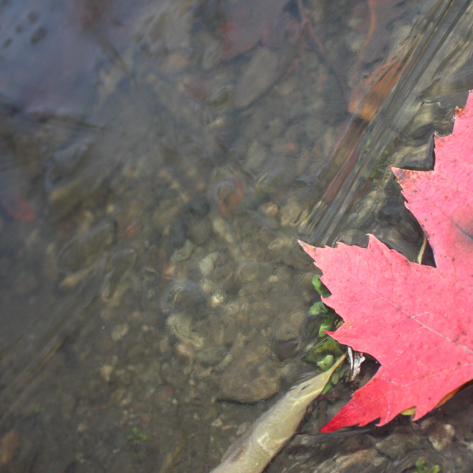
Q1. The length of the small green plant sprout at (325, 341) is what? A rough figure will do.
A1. I'd put the small green plant sprout at (325, 341) at 1 inch.

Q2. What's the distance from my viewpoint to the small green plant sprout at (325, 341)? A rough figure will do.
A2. Somewhere near 7 inches.

